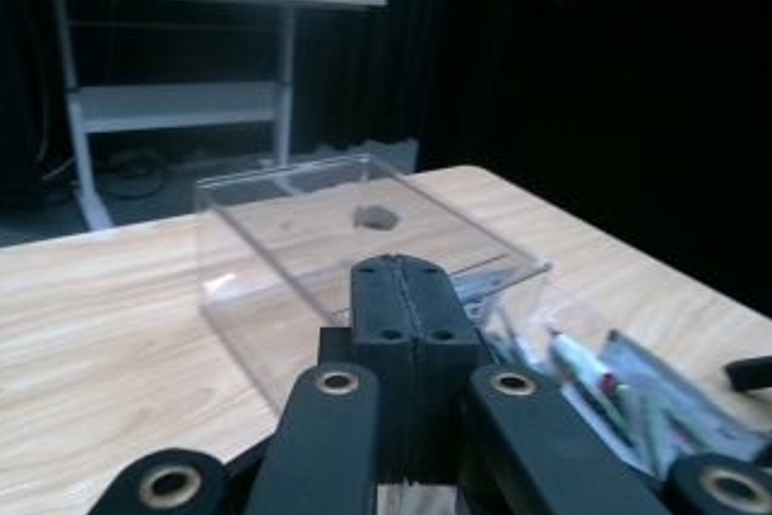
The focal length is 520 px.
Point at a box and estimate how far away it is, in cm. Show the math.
Location: (297, 220)
Opposite edges: (202, 310), (455, 211)
Apparent size = sqrt((455 - 202)^2 + (310 - 211)^2) = 272 px
Real size: about 20.4 cm
Distance from the camera = focal length * real size / apparent size = 520 * 20.4 / 272 = 39.0 cm
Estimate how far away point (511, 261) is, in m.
0.333
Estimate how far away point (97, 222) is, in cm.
159.2
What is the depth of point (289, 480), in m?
0.054
